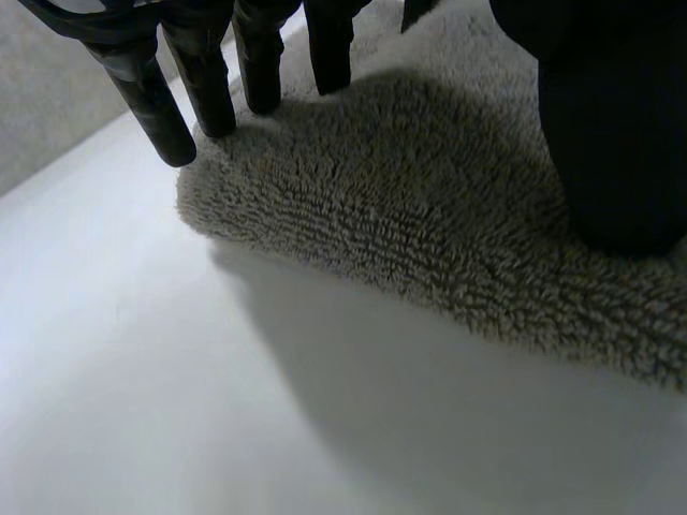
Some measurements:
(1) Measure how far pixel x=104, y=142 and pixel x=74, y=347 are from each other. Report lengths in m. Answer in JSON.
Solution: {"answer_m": 0.356}
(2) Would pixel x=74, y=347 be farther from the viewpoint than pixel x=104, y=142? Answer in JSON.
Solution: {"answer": false}
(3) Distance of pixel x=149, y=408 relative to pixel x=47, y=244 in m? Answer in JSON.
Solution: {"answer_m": 0.285}
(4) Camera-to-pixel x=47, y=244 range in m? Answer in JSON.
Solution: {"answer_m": 0.445}
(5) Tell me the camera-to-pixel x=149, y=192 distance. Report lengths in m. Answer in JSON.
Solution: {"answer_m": 0.440}
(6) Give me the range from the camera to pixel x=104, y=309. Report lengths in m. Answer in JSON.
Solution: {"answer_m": 0.346}
